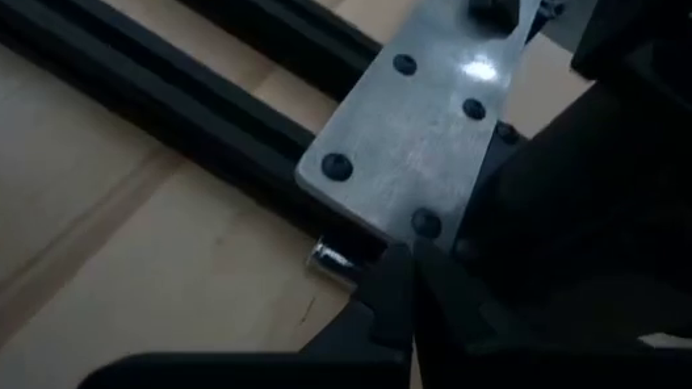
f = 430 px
[INFO] camera depth of the black frame rail at 166,68: 5.1 inches
[INFO] estimated depth of the bolted metal plate at 427,128: 5.5 inches
[INFO] the spot at 62,20 depth value: 5.0 inches
[INFO] camera depth of the spot at 130,245: 4.6 inches
